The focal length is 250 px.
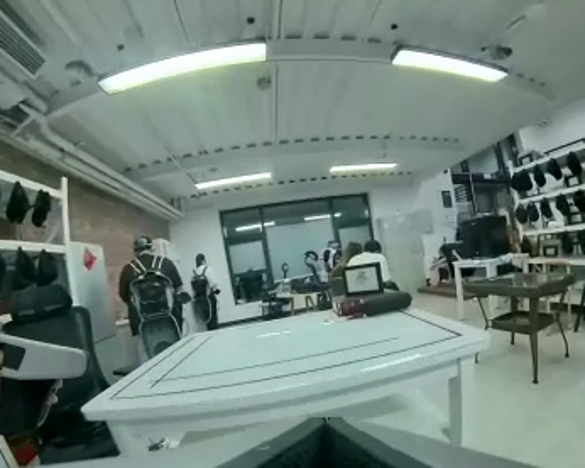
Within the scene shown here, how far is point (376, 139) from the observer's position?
413.0 cm

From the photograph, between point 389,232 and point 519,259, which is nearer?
point 519,259

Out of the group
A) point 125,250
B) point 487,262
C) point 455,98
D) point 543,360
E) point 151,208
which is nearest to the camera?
point 543,360

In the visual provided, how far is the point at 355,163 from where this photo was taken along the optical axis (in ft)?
14.891

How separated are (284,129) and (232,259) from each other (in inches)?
93.93

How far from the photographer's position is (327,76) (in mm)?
2627

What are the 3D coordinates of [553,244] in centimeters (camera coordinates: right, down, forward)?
(312.8, -5.7, 218.9)

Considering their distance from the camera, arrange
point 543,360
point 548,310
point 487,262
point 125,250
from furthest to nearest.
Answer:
point 125,250, point 487,262, point 548,310, point 543,360

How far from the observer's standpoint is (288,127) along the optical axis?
3613 mm

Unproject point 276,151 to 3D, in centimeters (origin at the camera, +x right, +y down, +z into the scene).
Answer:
(-25.7, -127.0, 399.3)

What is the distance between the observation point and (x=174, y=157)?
12.594 feet

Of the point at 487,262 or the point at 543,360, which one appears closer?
the point at 543,360

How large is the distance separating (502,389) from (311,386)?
1.675 m

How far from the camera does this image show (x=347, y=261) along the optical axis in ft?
9.292

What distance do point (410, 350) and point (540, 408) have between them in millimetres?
1404

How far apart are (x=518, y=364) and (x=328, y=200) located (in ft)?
13.039

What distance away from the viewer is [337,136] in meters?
3.981

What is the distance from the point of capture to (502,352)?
156.0 centimetres

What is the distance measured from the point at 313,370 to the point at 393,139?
4.518 metres

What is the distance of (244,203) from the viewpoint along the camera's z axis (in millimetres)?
4851

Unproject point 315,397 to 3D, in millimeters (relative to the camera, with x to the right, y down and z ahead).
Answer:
(31, 265, 360)

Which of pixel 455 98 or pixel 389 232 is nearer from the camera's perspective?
pixel 455 98

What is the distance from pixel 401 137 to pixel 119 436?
15.968 ft
